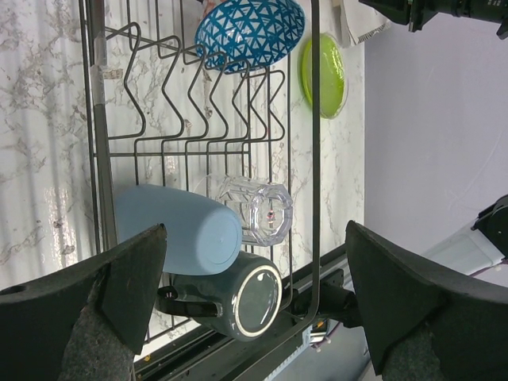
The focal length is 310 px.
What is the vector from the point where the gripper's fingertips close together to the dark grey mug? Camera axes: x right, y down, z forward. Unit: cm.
-2.0, 8.3, 13.7
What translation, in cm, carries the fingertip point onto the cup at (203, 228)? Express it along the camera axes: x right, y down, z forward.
-3.8, 0.8, 7.8
